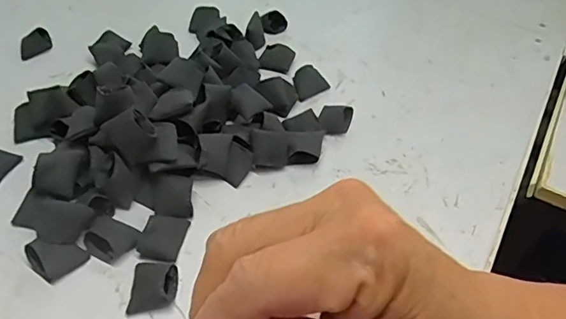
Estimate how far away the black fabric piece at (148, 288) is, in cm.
39.6
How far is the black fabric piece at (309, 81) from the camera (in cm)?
58.3
